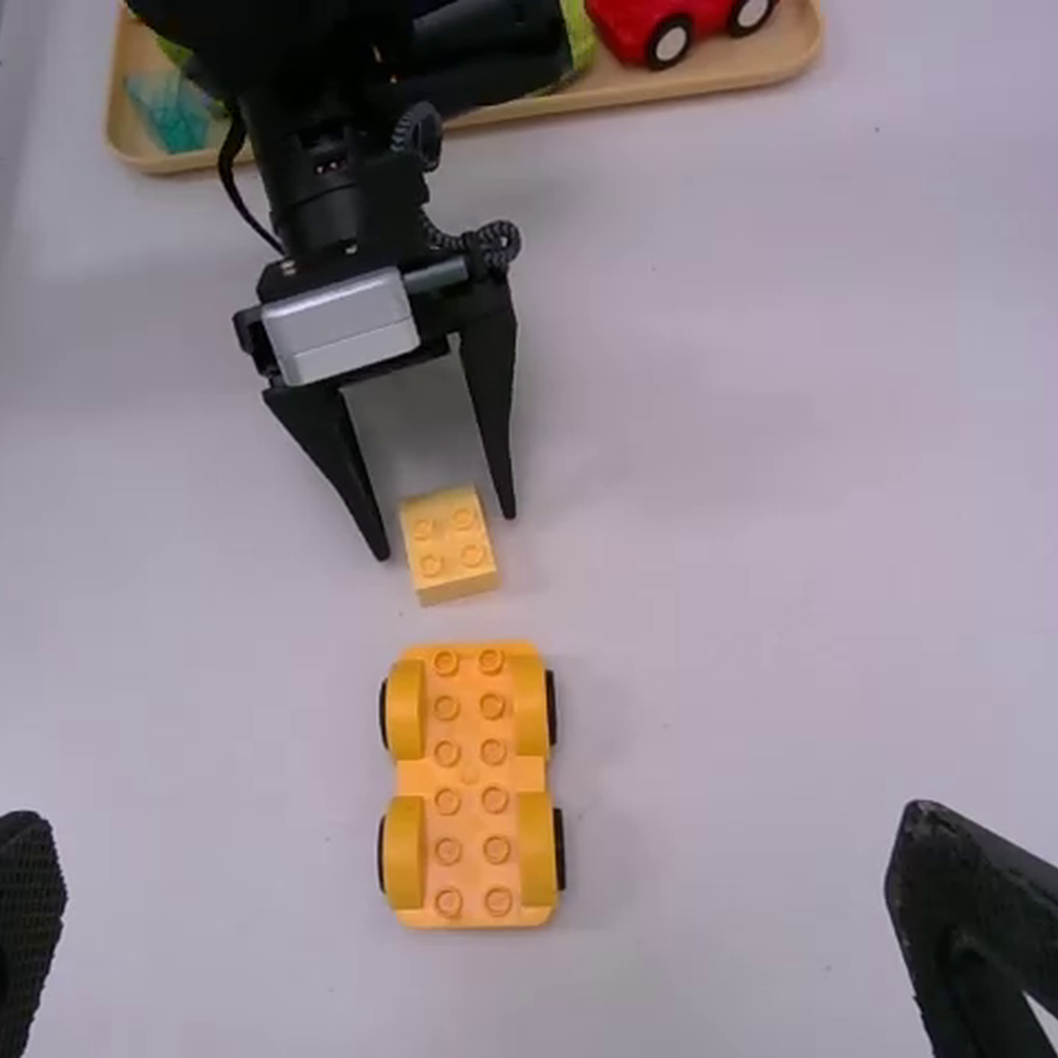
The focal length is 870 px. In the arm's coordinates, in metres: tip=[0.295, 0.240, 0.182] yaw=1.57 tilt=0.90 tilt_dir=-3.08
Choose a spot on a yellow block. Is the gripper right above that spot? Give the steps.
Yellow block: at (446, 530)
Going straight down, the gripper lands at: (526, 920)
Offset right in the image ≈ -0.026 m
Offset up in the image ≈ 0.138 m
Image right, in the arm's axes = (cos(yaw), sin(yaw)) = (cos(1.57), sin(1.57)) = (0.001, 1.000)
Image up, in the arm's axes = (-sin(yaw), cos(yaw)) = (-1.000, 0.001)
Move = offset right * image right + offset up * image up = -0.026 * (0.001, 1.000) + 0.138 * (-1.000, 0.001) = (-0.138, -0.026) m
Goal = tip + move = (0.295, 0.240) + (-0.138, -0.026) = (0.157, 0.214) m
Length of the move = sqrt((-0.138)^2 + (-0.026)^2) = 0.140 m
Lined up (within 0.02 m)? 0.140 >= 0.02, so no
